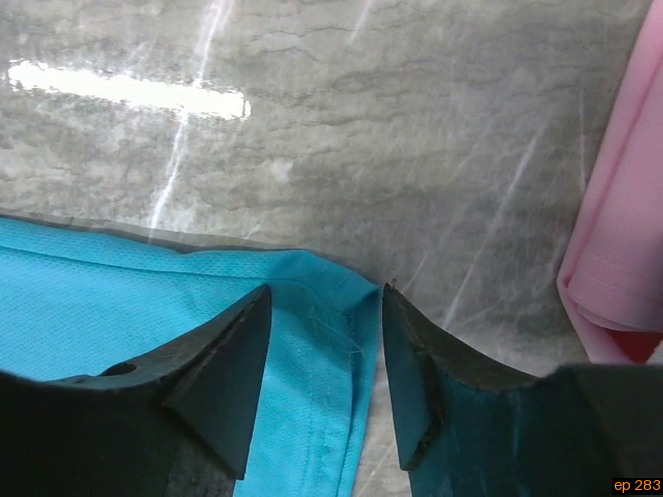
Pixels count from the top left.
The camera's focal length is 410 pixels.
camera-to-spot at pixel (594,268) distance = 13.1cm
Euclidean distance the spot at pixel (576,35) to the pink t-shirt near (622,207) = 5.5cm
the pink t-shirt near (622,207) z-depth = 12.4cm
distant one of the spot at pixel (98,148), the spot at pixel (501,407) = The spot at pixel (98,148)
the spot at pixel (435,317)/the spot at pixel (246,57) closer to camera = The spot at pixel (246,57)
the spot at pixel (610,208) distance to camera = 12.7cm
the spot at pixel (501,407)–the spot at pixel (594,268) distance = 10.9cm
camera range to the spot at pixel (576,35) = 12.5cm
